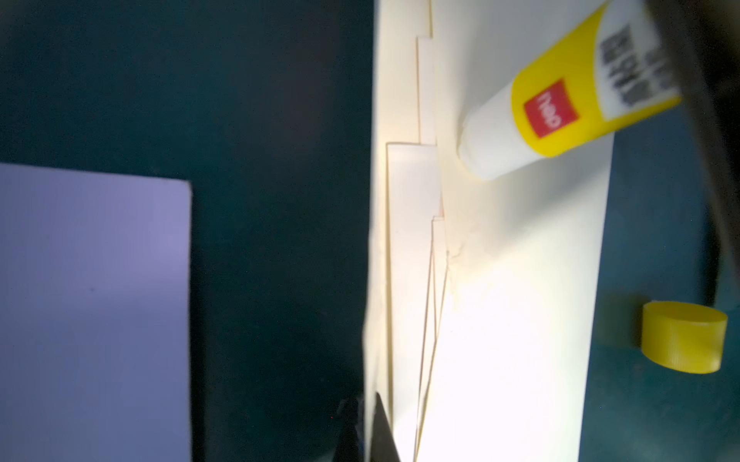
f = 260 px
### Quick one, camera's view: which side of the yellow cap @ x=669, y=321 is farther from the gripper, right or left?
right

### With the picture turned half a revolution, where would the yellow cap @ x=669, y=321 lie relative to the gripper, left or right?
left

